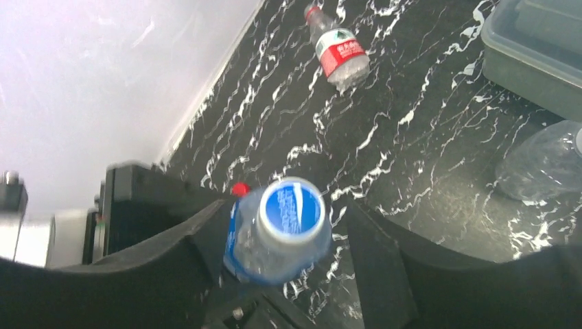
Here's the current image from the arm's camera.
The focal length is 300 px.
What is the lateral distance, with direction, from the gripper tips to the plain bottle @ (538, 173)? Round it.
23 cm to the right
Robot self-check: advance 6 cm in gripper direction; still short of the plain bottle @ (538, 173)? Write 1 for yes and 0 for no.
1
